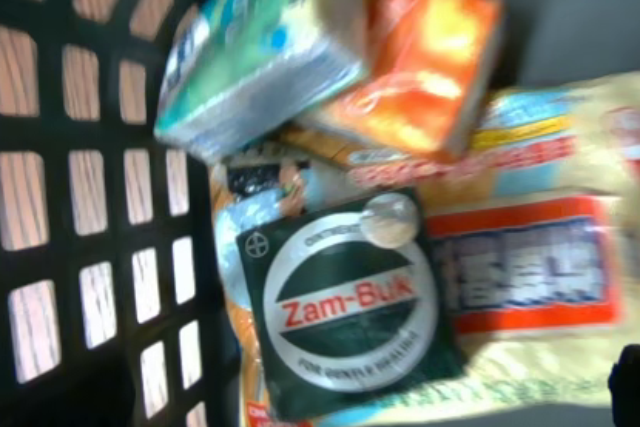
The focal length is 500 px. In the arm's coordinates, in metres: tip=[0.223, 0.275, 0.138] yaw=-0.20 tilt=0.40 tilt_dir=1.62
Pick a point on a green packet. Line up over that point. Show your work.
Green packet: at (353, 327)
Going straight down, the gripper lands at: (383, 293)
Gap right in the image ≈ -0.009 m
Gap up in the image ≈ -0.011 m
Image right, in the arm's axes = (cos(yaw), sin(yaw)) = (cos(-0.20), sin(-0.20)) = (0.980, -0.199)
Image up, in the arm's axes = (-sin(yaw), cos(yaw)) = (0.199, 0.980)
Move = gap right × image right + gap up × image up = -0.009 × (0.980, -0.199) + (-0.011) × (0.199, 0.980) = (-0.011, -0.009) m
New position = tip + move = (0.223, 0.275) + (-0.011, -0.009) = (0.212, 0.266) m
Length of the move = √((-0.011)² + (-0.009)²) = 0.014 m
Lined up already (within 0.02 m)? 0.014 < 0.02, so yes
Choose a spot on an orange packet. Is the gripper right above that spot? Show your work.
Orange packet: at (409, 113)
Going straight down, the gripper lands at: (383, 293)
Gap right in the image ≈ 0.007 m
Gap up in the image ≈ 0.056 m
Image right, in the arm's axes = (cos(yaw), sin(yaw)) = (cos(-0.20), sin(-0.20)) = (0.980, -0.199)
Image up, in the arm's axes = (-sin(yaw), cos(yaw)) = (0.199, 0.980)
Move = gap right × image right + gap up × image up = 0.007 × (0.980, -0.199) + 0.056 × (0.199, 0.980) = (0.018, 0.053) m
New position = tip + move = (0.223, 0.275) + (0.018, 0.053) = (0.241, 0.328) m
Length of the move = √(0.018² + 0.053²) = 0.056 m
Lined up (within 0.02 m)? 0.056 ≥ 0.02, so no
